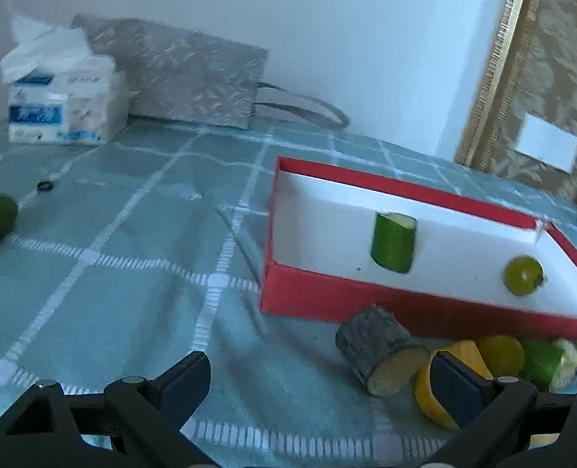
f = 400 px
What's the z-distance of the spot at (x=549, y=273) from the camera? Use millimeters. 353 millimeters.
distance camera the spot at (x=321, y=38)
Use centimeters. 75 centimeters.
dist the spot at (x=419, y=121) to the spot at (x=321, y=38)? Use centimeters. 28 centimeters.
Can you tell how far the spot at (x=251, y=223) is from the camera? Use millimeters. 317 millimeters.
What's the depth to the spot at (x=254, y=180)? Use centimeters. 40 centimeters.
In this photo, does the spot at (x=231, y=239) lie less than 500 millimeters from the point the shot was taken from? Yes.
